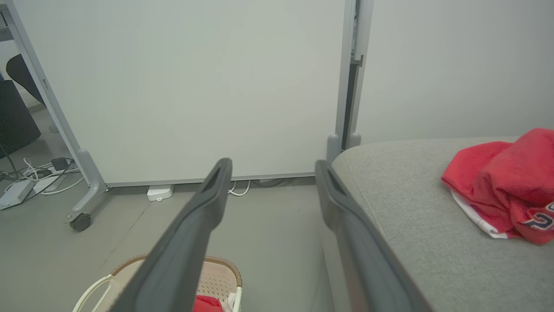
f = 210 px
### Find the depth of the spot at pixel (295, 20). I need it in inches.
23.5

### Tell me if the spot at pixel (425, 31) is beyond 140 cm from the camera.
No

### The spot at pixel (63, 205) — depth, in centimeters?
89.1

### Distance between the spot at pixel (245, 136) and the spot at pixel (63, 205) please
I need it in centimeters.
87.7

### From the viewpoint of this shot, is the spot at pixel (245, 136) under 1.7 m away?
Yes

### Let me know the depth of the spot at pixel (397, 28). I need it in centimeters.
60.5

